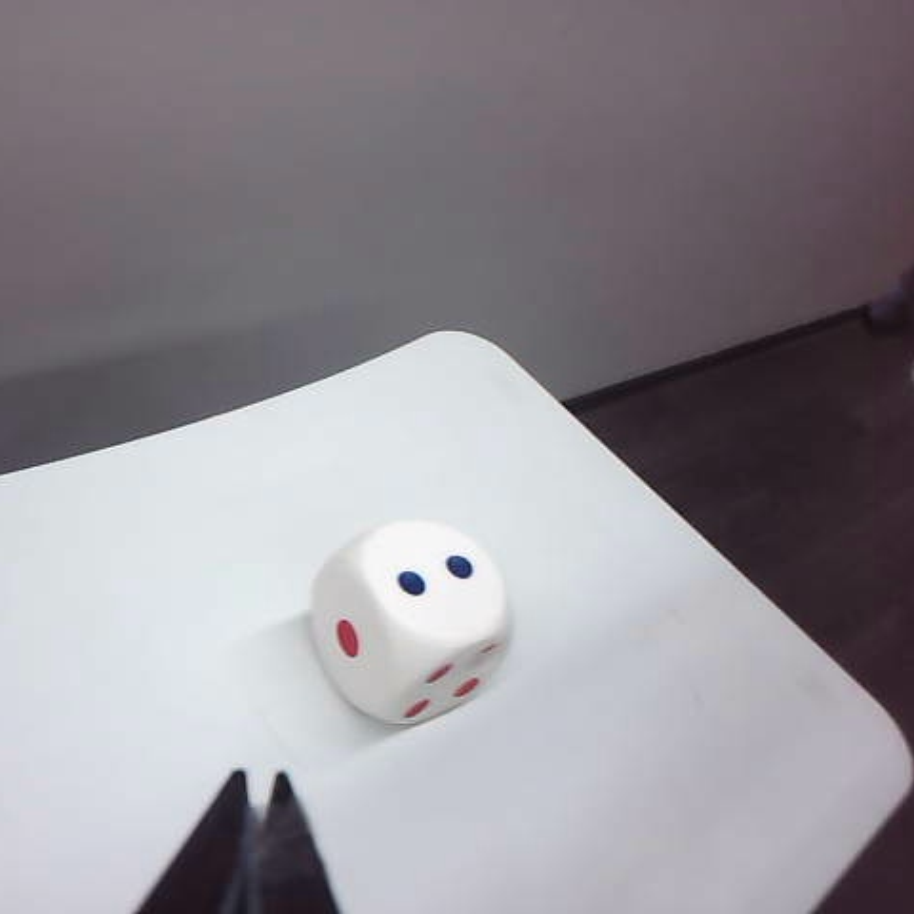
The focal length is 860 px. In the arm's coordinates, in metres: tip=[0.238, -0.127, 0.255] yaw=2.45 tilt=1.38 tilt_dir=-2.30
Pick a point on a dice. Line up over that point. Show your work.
Dice: pixel (414, 617)
Where the gripper would land: below the image
Error right in the image ≈ 0.091 m
Error up in the image ≈ 0.226 m
Image right, in the arm's axes = (cos(yaw), sin(yaw)) = (cos(2.45), sin(2.45)) = (-0.770, 0.638)
Image up, in the arm's axes = (-sin(yaw), cos(yaw)) = (-0.638, -0.770)
Move = error right × image right + error up × image up = 0.091 × (-0.770, 0.638) + 0.226 × (-0.638, -0.770) = (-0.214, -0.116) m
Goal = tip + move = (0.238, -0.127) + (-0.214, -0.116) = (0.024, -0.243) m
Length of the move = √((-0.214)² + (-0.116)²) = 0.243 m
Already lined up (within 0.02 m)? 0.243 ≥ 0.02, so no
